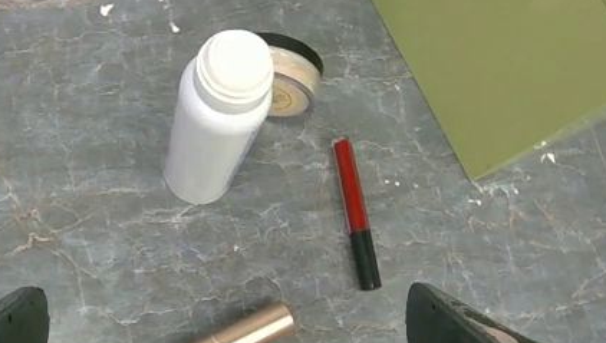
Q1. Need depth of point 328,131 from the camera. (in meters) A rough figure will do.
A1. 0.43 metres

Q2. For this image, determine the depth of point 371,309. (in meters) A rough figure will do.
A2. 0.40 metres

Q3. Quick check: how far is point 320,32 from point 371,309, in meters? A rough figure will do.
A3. 0.20 metres

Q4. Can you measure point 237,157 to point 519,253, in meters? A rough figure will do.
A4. 0.23 metres

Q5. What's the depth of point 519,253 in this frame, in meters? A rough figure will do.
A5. 0.44 metres

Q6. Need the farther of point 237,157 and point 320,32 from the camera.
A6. point 320,32

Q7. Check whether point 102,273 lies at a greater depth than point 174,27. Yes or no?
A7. no

